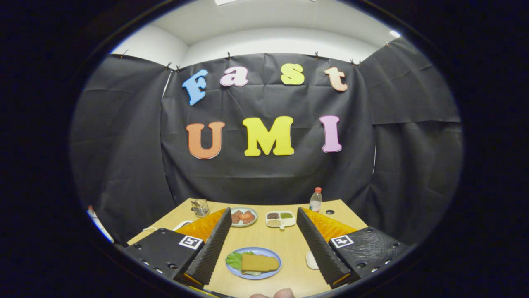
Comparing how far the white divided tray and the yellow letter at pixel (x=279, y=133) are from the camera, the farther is the yellow letter.
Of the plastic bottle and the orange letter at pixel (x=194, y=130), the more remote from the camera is the orange letter.
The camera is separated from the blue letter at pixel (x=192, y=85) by 85.9 cm.
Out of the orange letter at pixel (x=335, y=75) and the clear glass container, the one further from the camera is the orange letter.
